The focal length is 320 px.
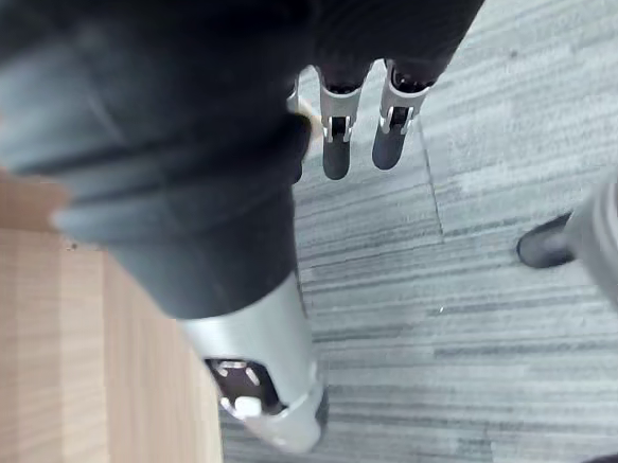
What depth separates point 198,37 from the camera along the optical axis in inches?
1.73

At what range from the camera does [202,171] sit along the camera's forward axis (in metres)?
0.052

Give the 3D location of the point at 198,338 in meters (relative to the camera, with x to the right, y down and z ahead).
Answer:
(-0.024, 0.024, 0.069)

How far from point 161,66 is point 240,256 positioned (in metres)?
0.033

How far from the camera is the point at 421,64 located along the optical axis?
105 millimetres

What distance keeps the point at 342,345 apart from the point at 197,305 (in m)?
0.615

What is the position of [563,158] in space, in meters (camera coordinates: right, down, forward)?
(0.389, -0.111, 0.502)

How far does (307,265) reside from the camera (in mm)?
692

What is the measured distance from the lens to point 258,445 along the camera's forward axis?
70.1 centimetres

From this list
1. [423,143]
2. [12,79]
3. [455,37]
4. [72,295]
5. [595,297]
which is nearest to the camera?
[12,79]

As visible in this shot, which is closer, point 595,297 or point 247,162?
point 247,162

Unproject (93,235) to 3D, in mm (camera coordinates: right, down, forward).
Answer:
(-43, 1, 63)

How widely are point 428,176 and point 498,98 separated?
165mm

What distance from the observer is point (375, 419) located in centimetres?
58.4

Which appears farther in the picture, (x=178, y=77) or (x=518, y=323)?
(x=518, y=323)

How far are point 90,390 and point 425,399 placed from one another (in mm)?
830

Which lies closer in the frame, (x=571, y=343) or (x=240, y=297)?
(x=240, y=297)

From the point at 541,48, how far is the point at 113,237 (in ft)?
2.292

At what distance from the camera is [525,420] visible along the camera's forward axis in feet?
1.578

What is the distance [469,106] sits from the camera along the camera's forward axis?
57.8 cm

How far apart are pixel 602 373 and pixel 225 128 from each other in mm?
622

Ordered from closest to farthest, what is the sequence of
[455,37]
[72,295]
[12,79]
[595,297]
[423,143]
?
1. [12,79]
2. [455,37]
3. [595,297]
4. [423,143]
5. [72,295]

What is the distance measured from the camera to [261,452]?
0.694 m
